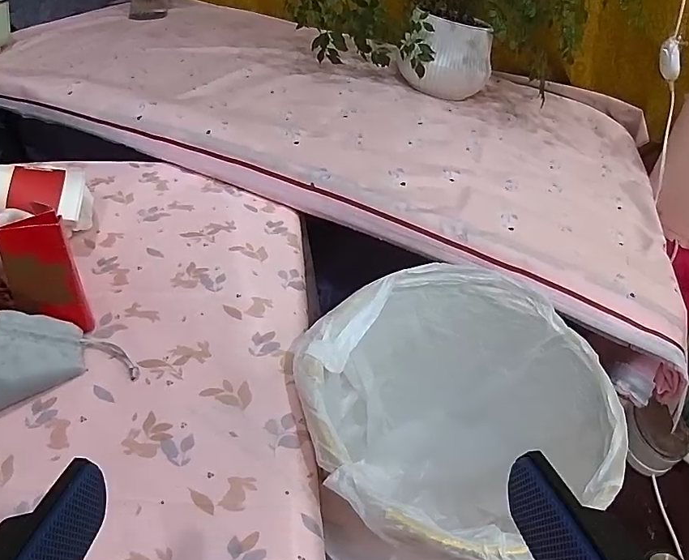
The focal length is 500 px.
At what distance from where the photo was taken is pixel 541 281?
1.433 ft

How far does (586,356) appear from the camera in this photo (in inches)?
15.07

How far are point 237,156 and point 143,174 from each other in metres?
0.108

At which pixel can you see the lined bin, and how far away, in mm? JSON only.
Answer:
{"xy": [461, 412], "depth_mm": 489}

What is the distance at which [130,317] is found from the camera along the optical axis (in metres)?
0.353

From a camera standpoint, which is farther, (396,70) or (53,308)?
(396,70)

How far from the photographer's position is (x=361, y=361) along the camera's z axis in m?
0.417

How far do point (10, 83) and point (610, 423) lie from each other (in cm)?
86.4

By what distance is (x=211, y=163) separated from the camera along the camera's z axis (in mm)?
515

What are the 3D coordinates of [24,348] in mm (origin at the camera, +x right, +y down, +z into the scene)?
(-211, 42, 283)

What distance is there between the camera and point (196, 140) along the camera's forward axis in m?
0.520

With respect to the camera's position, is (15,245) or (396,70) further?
(396,70)

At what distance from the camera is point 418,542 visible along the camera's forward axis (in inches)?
9.81

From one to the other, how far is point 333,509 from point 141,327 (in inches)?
7.48

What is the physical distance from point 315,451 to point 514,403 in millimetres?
234

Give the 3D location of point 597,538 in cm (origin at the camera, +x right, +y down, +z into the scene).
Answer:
(4.6, 4.4, 7.2)

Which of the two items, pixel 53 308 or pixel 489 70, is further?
pixel 489 70

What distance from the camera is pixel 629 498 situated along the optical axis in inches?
23.57
